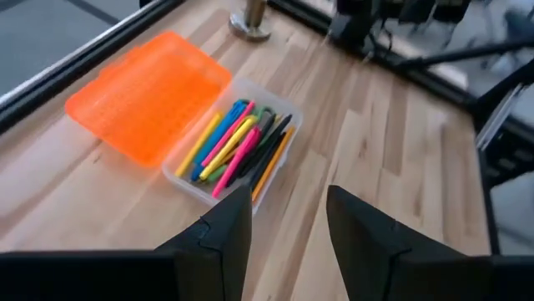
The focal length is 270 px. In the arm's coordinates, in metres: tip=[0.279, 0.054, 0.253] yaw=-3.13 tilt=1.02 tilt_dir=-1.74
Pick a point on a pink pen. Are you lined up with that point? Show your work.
Pink pen: at (247, 145)
Spot straight below the gripper: (216, 299)
Gap right in the image ≈ 0.018 m
Gap up in the image ≈ 0.197 m
Image right, in the arm's axes = (cos(yaw), sin(yaw)) = (cos(-3.13), sin(-3.13)) = (-1.000, -0.012)
Image up, in the arm's axes = (-sin(yaw), cos(yaw)) = (0.012, -1.000)
Move = gap right · image right + gap up · image up = 0.018 · (-1.000, -0.012) + 0.197 · (0.012, -1.000) = (-0.016, -0.197) m
Target = tip + move = (0.279, 0.054) + (-0.016, -0.197) = (0.263, -0.143) m
Length of the move = √((-0.016)² + (-0.197)²) = 0.198 m
Lined up (within 0.02 m)? 0.198 ≥ 0.02, so no
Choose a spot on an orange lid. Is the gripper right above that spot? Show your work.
Orange lid: at (158, 87)
Spot straight below the gripper: (216, 299)
Gap right in the image ≈ -0.128 m
Gap up in the image ≈ 0.287 m
Image right, in the arm's axes = (cos(yaw), sin(yaw)) = (cos(-3.13), sin(-3.13)) = (-1.000, -0.012)
Image up, in the arm's axes = (-sin(yaw), cos(yaw)) = (0.012, -1.000)
Move = gap right · image right + gap up · image up = -0.128 · (-1.000, -0.012) + 0.287 · (0.012, -1.000) = (0.131, -0.285) m
Target = tip + move = (0.279, 0.054) + (0.131, -0.285) = (0.410, -0.231) m
Length of the move = √(0.131² + (-0.285)²) = 0.314 m
Lined up (within 0.02 m)? 0.314 ≥ 0.02, so no
